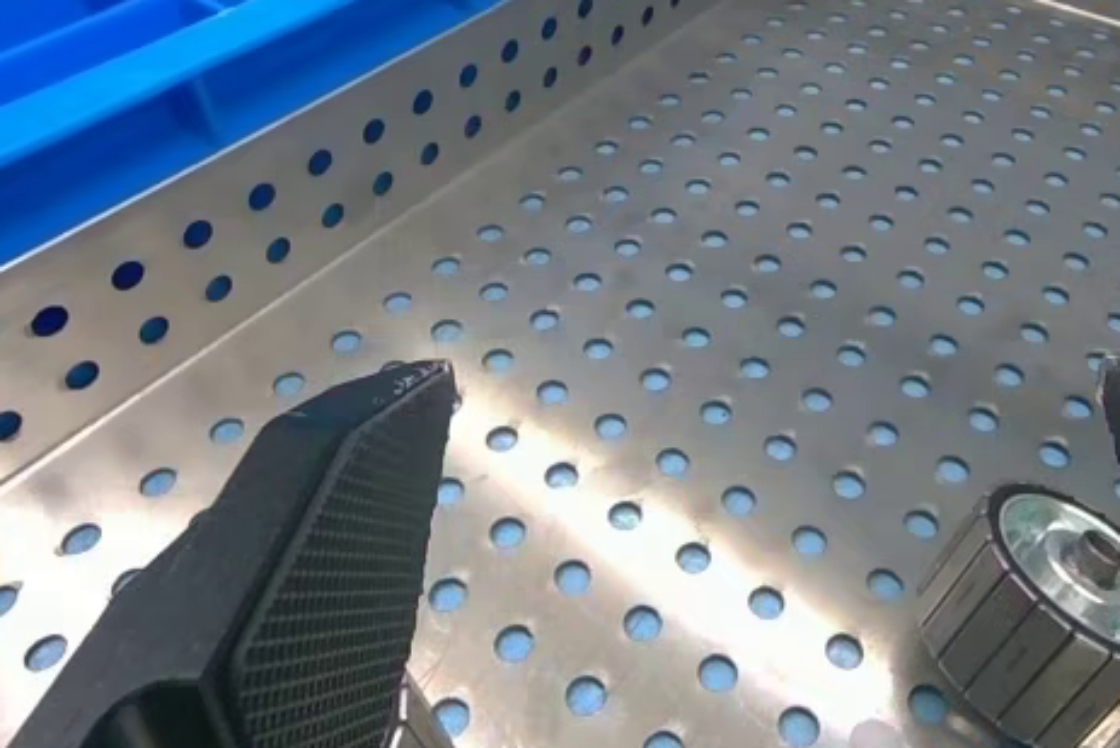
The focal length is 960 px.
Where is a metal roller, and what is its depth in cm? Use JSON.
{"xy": [1038, 608], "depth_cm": 13.9}
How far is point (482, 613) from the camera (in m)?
0.17
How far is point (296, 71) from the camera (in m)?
0.22
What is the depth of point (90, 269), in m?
0.18
